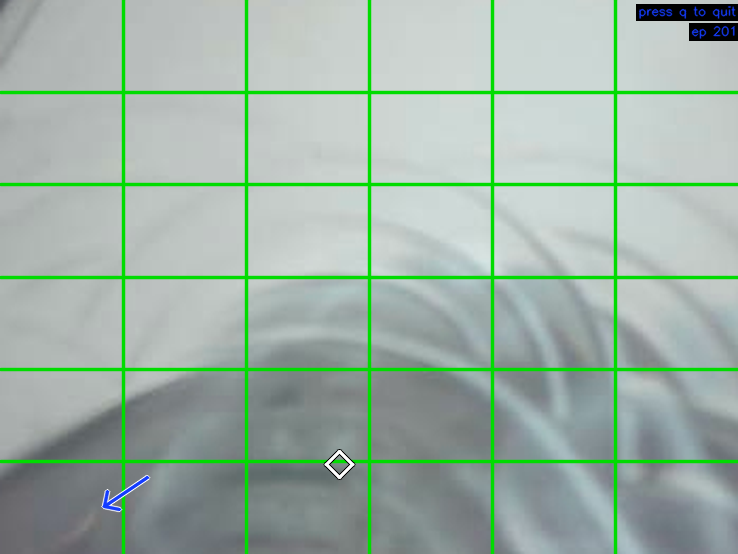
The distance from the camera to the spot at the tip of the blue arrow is 22.4 centimeters.
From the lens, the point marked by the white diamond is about 20.4 centimeters away.
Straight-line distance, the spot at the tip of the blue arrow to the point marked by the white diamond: 5.9 centimeters.
